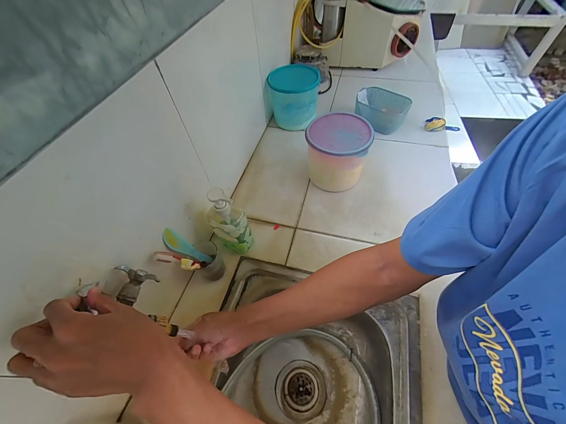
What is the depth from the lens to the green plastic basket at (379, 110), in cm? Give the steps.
Edges: (355, 99), (405, 117)
Actual size parallel to the image plane ≈ 18.4 cm
Apparent size = √((405 − 355)² + (117 − 99)²) = 53 px
Focal length ≈ 240 px
Distance = focal length × actual size ÷ apparent size = 240 × 18.4 ÷ 53 = 83.3 cm
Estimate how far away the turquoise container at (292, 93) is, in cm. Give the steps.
Edges: (292, 64), (292, 131)
Actual size parallel to the image plane ≈ 23.5 cm
Apparent size = 131 − 64 = 67 px
Distance = focal length × actual size ÷ apparent size = 240 × 23.5 ÷ 67 = 84.2 cm
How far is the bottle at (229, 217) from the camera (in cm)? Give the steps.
Edges: (207, 193), (250, 247)
Actual size parallel to the image plane ≈ 15.4 cm
Apparent size = √((250 − 207)² + (247 − 193)²) = 69 px
Distance = focal length × actual size ÷ apparent size = 240 × 15.4 ÷ 69 = 53.6 cm
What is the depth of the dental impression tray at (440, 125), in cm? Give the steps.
Edges: (424, 128), (460, 128)
Actual size parallel to the image plane ≈ 12.0 cm
Apparent size = 460 − 424 = 36 px
Distance = focal length × actual size ÷ apparent size = 240 × 12.0 ÷ 36 = 80.0 cm
